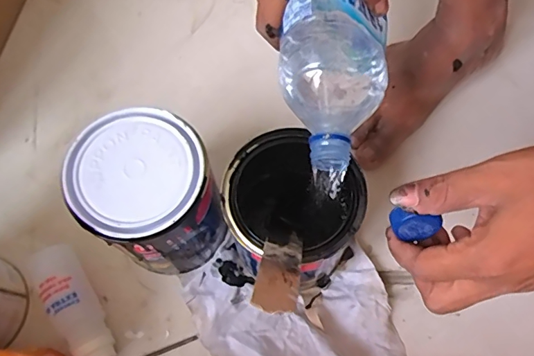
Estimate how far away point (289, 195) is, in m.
0.35
